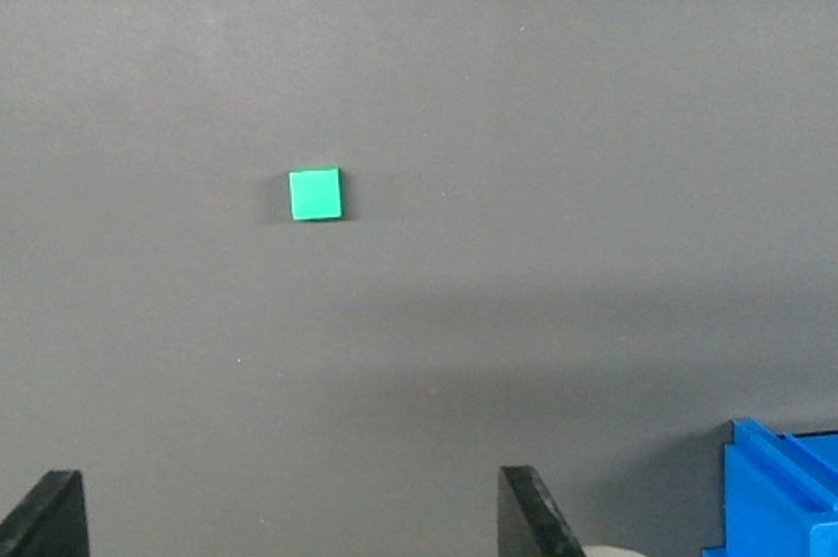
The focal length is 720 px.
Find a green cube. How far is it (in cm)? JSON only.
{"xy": [316, 192], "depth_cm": 53.8}
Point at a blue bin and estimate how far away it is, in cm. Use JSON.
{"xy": [827, 511], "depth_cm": 46.7}
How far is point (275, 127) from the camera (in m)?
0.557
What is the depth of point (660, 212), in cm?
56.3
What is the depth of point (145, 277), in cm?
57.8
